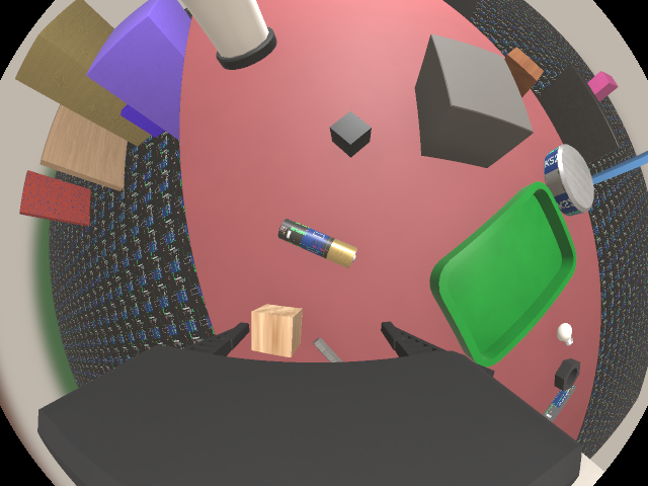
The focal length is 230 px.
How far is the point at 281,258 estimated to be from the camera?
0.654 ft

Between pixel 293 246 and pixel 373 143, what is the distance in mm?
123

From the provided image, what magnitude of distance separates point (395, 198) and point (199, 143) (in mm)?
229

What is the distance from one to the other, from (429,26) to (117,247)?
216.3cm

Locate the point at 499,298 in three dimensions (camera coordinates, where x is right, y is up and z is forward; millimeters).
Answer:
(170, -53, 168)

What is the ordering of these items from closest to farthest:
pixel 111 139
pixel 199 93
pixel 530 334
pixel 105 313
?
pixel 530 334
pixel 199 93
pixel 111 139
pixel 105 313

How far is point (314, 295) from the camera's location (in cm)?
19.3

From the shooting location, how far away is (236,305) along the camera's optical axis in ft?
0.661

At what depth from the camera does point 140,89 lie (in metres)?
0.554

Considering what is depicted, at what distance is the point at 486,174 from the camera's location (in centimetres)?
18.1

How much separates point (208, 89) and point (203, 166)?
0.423 ft

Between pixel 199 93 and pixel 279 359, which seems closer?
pixel 279 359

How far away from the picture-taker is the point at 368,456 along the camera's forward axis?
22 mm

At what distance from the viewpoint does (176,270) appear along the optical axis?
118.6 cm

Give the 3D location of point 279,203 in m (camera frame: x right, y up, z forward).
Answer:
(-0.041, 0.037, 0.204)

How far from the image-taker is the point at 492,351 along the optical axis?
155mm

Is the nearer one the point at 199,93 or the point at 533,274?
the point at 533,274

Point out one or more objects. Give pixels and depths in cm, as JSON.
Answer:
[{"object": "block", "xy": [276, 329], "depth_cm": 16.1}, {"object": "battery", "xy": [317, 243], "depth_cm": 17.8}, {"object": "cube", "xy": [350, 134], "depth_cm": 17.5}, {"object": "box", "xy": [468, 104], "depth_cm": 11.0}, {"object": "tray", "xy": [505, 274], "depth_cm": 16.8}, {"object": "can", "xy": [564, 182], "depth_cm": 13.6}]
